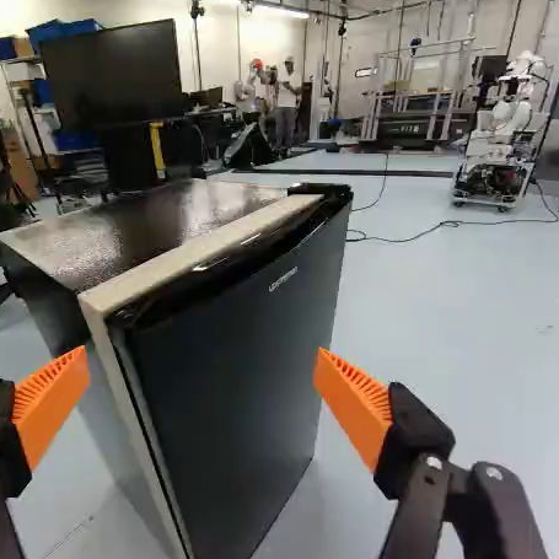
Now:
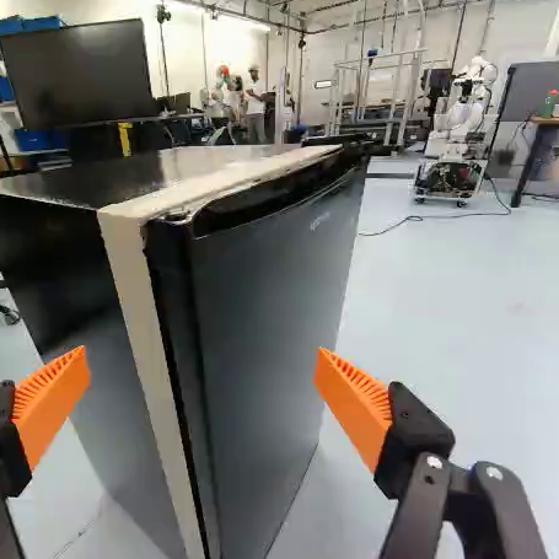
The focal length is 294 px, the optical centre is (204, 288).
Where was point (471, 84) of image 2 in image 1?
[517, 81]
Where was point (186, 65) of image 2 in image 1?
[220, 57]
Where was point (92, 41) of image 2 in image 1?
[126, 43]
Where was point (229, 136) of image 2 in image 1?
[260, 131]
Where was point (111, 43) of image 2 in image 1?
[144, 45]
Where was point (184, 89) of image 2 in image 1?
[217, 82]
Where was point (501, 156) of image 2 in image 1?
[552, 156]
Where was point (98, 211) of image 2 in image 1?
[79, 296]
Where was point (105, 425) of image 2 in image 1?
[104, 435]
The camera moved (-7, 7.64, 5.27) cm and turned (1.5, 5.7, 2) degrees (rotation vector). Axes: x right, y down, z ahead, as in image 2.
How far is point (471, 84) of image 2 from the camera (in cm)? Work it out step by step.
Match in image 1: (517, 81)
Lens distortion: too large to triangulate
Estimated depth ≈ 214.3 cm
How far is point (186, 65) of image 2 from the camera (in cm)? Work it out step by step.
Match in image 1: (220, 57)
Lens distortion: small
With the camera's turn undone = (220, 57) rotated by (-1.5, -5.7, -2) degrees = (183, 69)
Shift in y = 69 - 65 = 4 px, too small to triangulate
Estimated depth ≈ 639.1 cm
